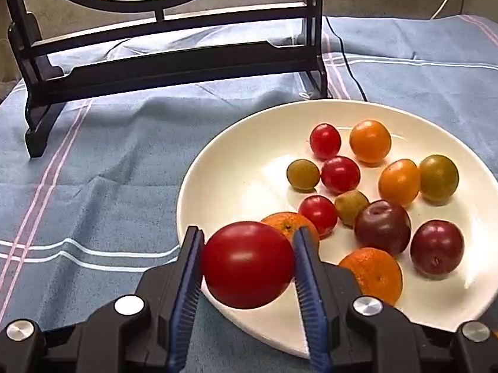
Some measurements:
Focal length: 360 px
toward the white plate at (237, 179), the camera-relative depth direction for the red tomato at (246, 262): farther
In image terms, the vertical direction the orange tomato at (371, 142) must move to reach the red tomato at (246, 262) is down.
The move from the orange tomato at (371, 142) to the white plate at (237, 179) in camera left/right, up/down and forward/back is 11.6 cm to the left, 3.1 cm down and 0.0 cm back.
